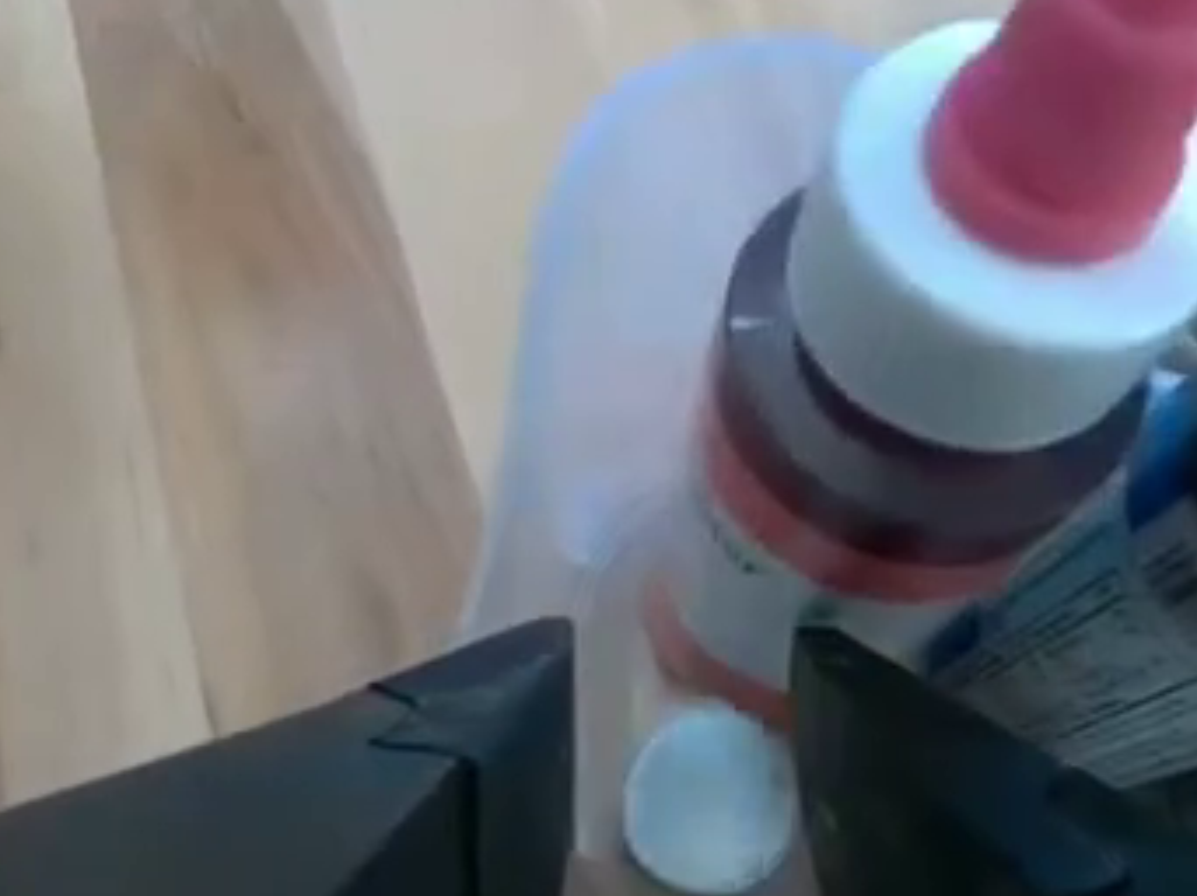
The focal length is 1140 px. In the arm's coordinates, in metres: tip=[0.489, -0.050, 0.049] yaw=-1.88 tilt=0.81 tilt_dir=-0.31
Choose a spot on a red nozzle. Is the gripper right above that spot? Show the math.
Red nozzle: pixel (1069, 110)
Spot straight below the gripper: (697, 668)
Offset right in the picture ≈ 0.015 m
Offset up in the picture ≈ 0.013 m
Picture right, in the arm's axes = (cos(yaw), sin(yaw)) = (cos(-1.88), sin(-1.88)) = (-0.304, -0.953)
Picture up, in the arm's axes = (-sin(yaw), cos(yaw)) = (0.953, -0.304)
Move = offset right × picture right + offset up × picture up = 0.015 × (-0.304, -0.953) + 0.013 × (0.953, -0.304) = (0.008, -0.018) m
Target = tip + move = (0.489, -0.050) + (0.008, -0.018) = (0.497, -0.068) m
Length of the move = √(0.008² + (-0.018)²) = 0.01970 m
Lined up (within 0.02 m)? 0.01970 < 0.02, so yes
